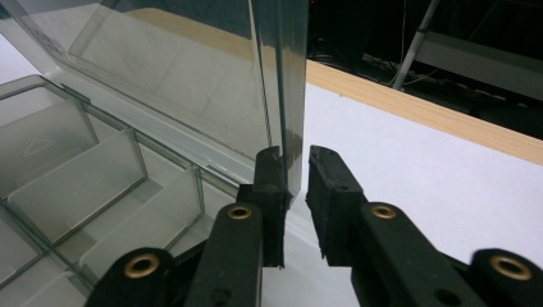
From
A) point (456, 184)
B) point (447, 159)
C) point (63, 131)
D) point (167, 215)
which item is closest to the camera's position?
point (167, 215)

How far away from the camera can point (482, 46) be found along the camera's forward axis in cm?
121.9

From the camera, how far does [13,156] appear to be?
0.152 metres

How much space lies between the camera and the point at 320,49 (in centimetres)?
188.6

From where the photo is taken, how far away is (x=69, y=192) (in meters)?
0.137

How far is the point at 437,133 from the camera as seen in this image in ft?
0.817

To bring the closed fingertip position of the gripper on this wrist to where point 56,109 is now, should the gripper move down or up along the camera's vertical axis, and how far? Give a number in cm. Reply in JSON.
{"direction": "up", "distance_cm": 3.5}

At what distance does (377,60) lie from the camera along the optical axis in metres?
1.795

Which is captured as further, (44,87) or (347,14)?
(347,14)

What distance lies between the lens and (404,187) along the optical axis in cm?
19.8

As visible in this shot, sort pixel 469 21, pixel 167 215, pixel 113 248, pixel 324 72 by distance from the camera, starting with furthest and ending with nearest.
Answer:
pixel 469 21, pixel 324 72, pixel 167 215, pixel 113 248

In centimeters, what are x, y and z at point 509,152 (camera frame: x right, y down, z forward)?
(23.8, -0.1, 27.5)

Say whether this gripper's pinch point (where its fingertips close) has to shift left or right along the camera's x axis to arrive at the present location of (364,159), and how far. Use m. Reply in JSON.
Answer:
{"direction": "right", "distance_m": 0.064}

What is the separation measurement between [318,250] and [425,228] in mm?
73

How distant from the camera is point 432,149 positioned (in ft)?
0.762

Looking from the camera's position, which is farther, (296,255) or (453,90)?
(453,90)

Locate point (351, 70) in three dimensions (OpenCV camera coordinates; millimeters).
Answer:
(455, -465, 1554)

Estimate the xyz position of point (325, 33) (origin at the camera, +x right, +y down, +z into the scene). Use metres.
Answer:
(0.339, -0.732, 1.688)

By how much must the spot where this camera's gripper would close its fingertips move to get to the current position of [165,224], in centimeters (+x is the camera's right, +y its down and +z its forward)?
(-6.0, 2.6, 2.3)

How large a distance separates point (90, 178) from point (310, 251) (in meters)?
0.124

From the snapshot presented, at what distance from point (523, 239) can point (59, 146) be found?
0.974ft

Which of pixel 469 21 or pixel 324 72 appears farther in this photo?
pixel 469 21

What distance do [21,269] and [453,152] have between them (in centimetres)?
29.5

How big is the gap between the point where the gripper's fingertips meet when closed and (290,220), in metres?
0.065

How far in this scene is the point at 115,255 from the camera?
11.2 centimetres

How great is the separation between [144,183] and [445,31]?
69.06 inches

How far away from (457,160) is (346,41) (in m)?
1.452
